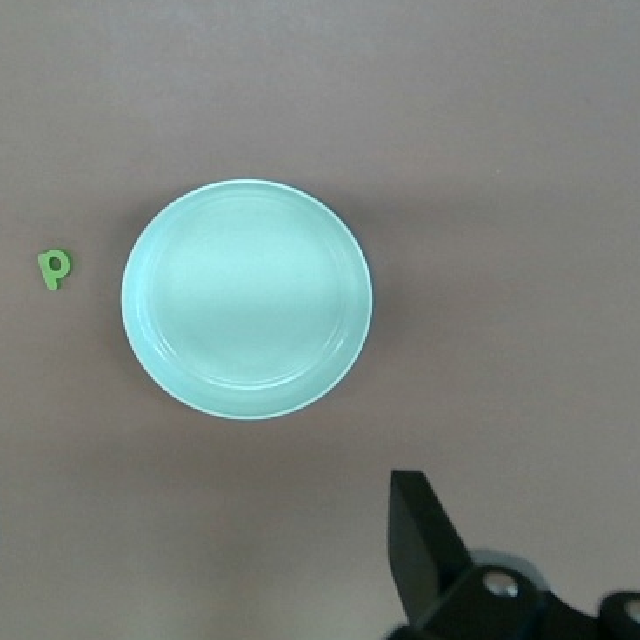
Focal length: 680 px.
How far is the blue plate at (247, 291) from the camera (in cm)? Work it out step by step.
Physical span ≈ 19.7 cm
Edge pixels: (122, 299), (371, 299)
Apparent span = 371 − 122 = 249 px
Distance from the camera = focal length × physical span ÷ apparent span = 680 × 19.7 ÷ 249 = 53.8 cm
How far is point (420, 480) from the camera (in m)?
0.139
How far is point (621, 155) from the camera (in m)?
0.529
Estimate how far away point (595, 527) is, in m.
0.595
